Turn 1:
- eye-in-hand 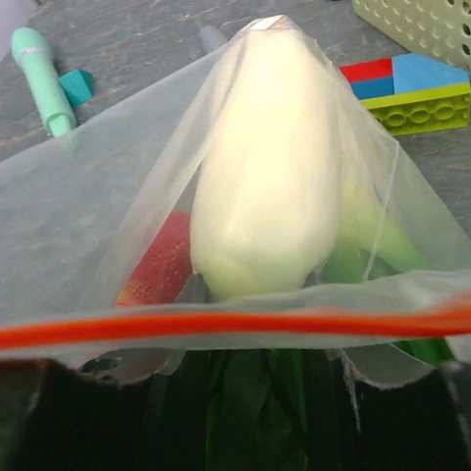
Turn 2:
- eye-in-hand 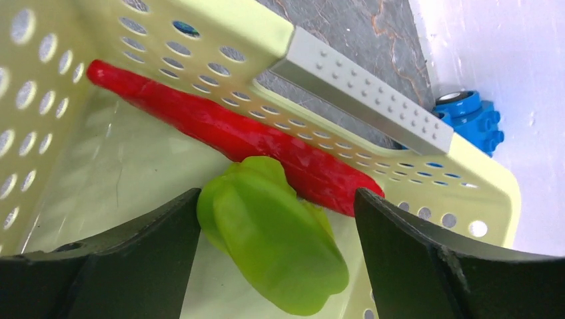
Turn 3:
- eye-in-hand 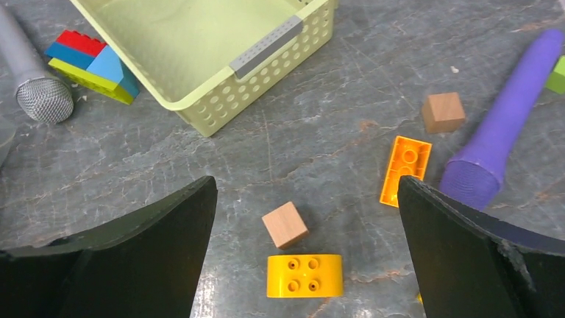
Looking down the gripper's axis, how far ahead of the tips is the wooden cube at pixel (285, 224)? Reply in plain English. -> About 3.9 centimeters, forward only.
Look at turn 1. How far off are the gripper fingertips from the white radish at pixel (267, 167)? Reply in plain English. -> 4.3 centimeters in a straight line.
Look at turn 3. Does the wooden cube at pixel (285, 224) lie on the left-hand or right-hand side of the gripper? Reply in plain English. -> Left, no doubt.
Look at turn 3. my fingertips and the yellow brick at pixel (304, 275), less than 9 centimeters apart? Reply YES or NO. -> NO
